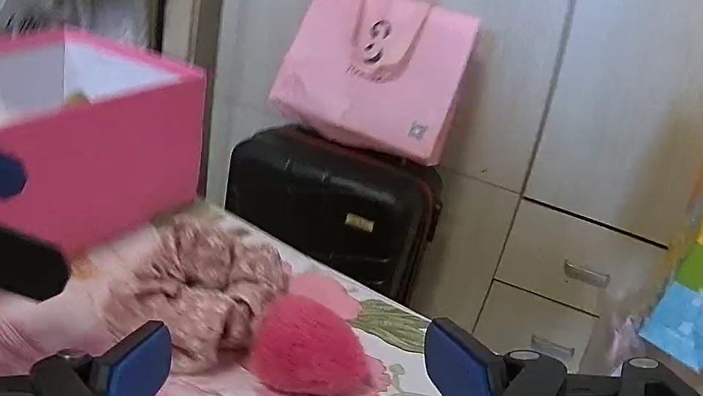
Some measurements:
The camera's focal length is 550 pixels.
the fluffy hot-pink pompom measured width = 6.2 centimetres.
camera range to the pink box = 35.6 centimetres.
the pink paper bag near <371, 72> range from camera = 89.1 centimetres.
